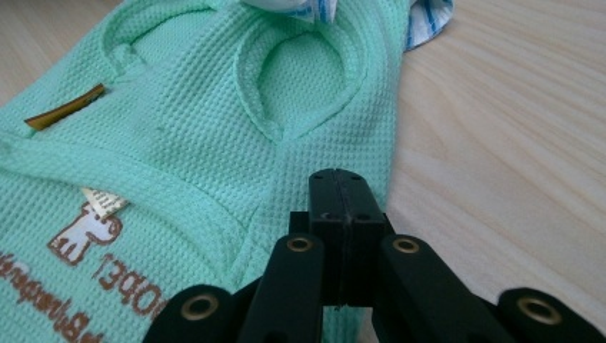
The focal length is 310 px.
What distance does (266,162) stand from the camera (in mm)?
100

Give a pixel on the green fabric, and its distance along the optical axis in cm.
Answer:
[200, 135], 9.9 cm

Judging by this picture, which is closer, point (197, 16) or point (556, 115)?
point (556, 115)

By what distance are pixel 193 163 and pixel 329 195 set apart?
45 mm

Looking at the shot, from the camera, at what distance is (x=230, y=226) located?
0.09 meters

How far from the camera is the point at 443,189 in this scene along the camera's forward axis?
11.7 centimetres

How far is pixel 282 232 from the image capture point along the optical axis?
90 mm

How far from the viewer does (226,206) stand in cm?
9.5

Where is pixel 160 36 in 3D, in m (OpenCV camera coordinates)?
(-0.072, -0.069, 0.157)

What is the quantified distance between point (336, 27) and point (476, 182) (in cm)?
8.2

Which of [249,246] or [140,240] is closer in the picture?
[249,246]

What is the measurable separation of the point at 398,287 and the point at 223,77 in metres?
0.09

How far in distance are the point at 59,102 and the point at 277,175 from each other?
0.12 meters

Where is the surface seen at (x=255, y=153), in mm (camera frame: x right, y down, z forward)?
(-15, -6, 100)

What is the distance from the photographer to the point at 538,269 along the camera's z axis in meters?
0.10

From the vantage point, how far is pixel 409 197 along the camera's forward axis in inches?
4.58

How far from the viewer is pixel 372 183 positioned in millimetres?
99
